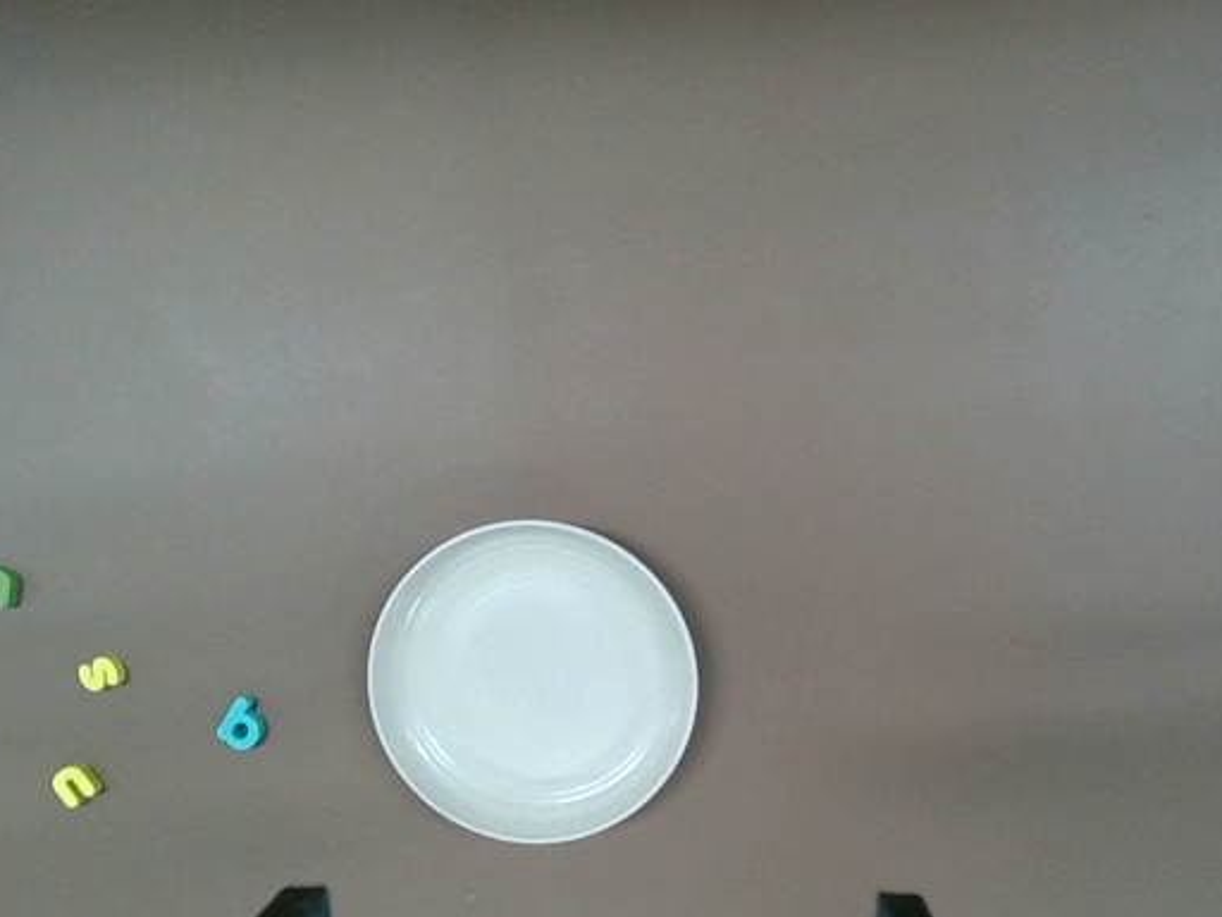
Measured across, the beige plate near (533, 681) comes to 20 cm.
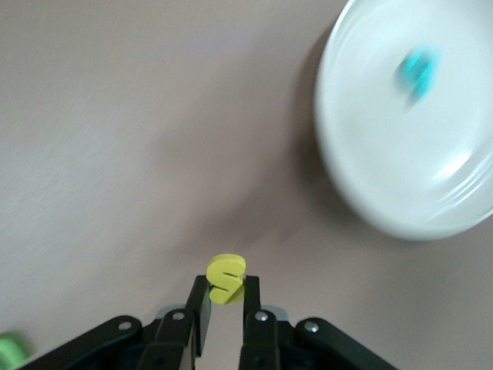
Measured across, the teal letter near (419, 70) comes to 4 cm.
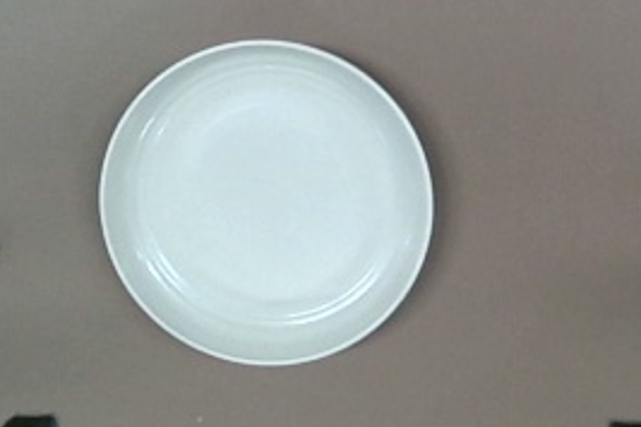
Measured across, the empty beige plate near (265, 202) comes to 20 cm.
